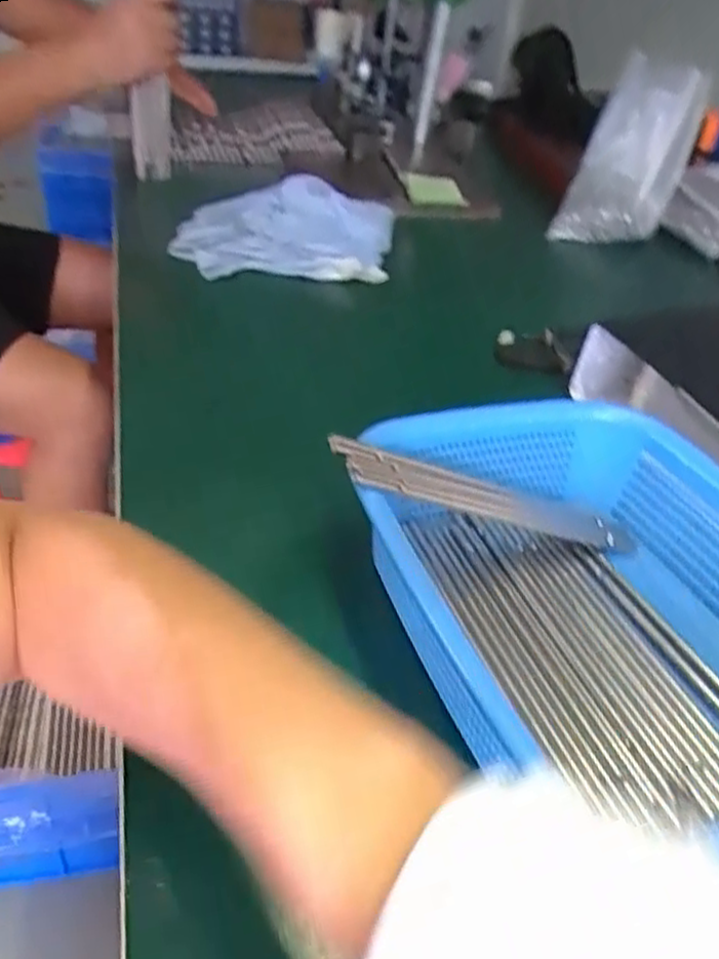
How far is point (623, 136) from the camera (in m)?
0.892
